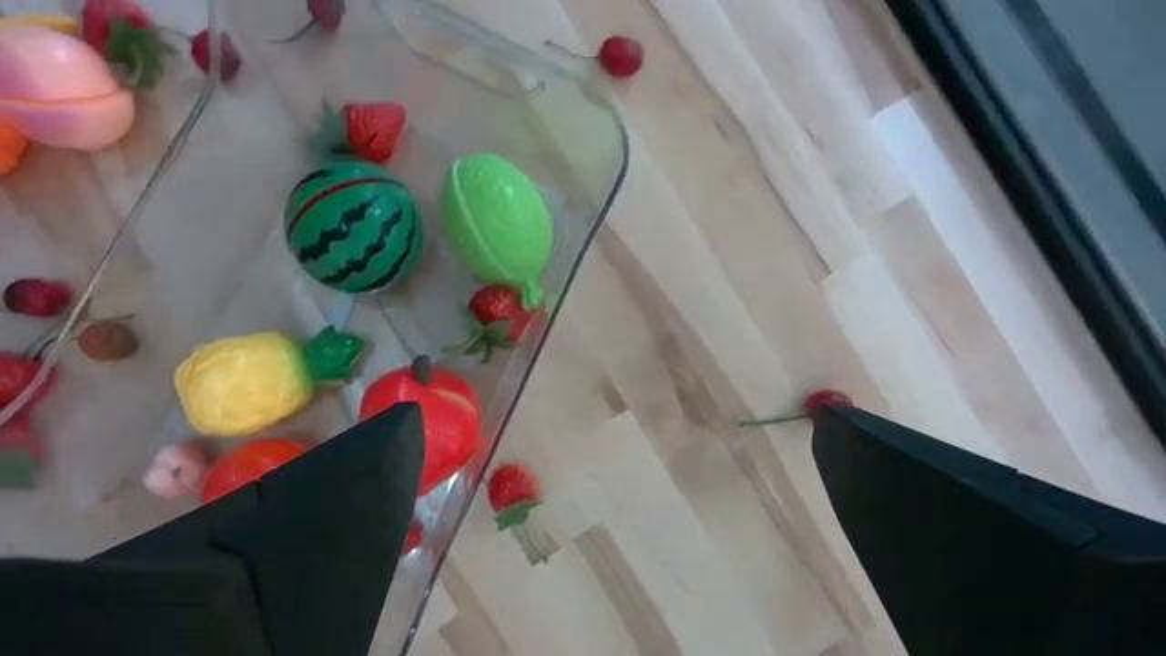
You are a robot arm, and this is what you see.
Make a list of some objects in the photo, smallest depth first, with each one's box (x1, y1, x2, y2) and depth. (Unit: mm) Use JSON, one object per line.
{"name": "yellow toy pineapple", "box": [175, 326, 364, 437], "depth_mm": 260}
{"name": "toy watermelon", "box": [284, 160, 423, 293], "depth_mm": 264}
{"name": "red toy apple", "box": [359, 355, 483, 496], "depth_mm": 268}
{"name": "small pink toy fruit", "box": [142, 439, 210, 499], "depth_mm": 275}
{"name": "green toy fruit", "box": [441, 153, 554, 308], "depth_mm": 285}
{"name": "red toy strawberry", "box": [4, 279, 73, 317], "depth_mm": 286}
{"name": "red toy strawberry", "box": [82, 0, 173, 87], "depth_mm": 291}
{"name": "red toy strawberry", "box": [446, 284, 536, 363], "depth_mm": 292}
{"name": "red toy strawberry", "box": [313, 102, 406, 164], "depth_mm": 299}
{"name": "red toy strawberry", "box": [488, 463, 547, 563], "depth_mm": 303}
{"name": "clear plastic container", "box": [0, 0, 627, 654], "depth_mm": 308}
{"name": "red toy strawberry", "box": [191, 29, 242, 84], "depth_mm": 320}
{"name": "red toy strawberry", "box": [545, 35, 645, 78], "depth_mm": 333}

